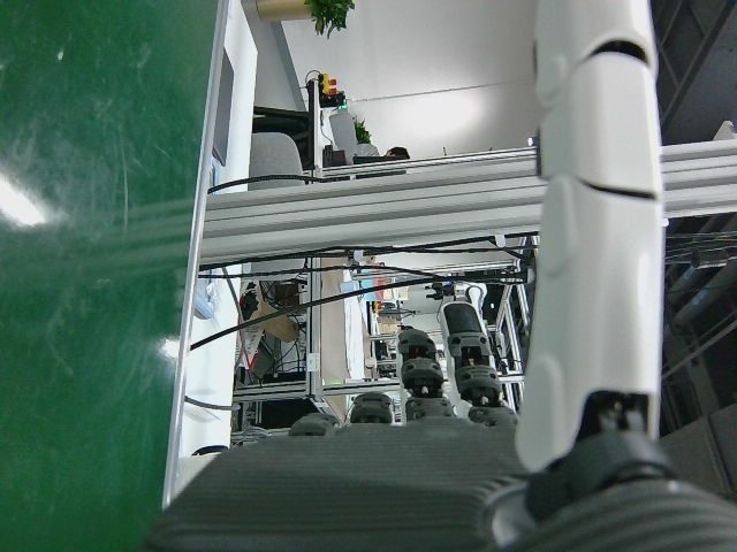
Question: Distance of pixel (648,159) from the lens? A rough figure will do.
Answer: 3 inches.

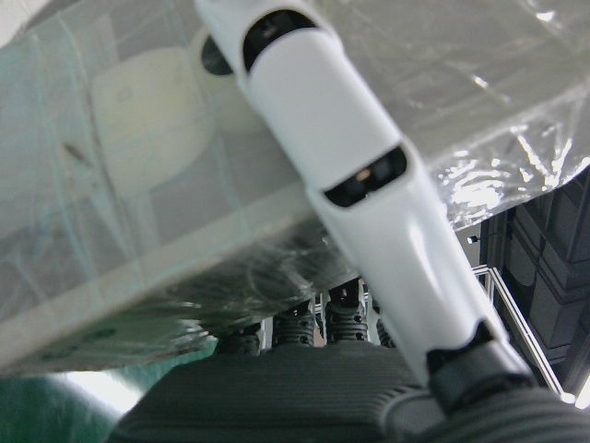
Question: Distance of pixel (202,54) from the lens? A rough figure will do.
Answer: 4 inches.

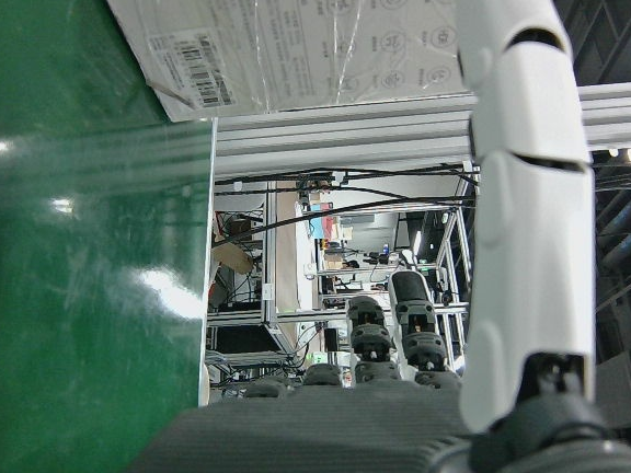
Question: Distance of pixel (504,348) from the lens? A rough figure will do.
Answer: 3 inches.

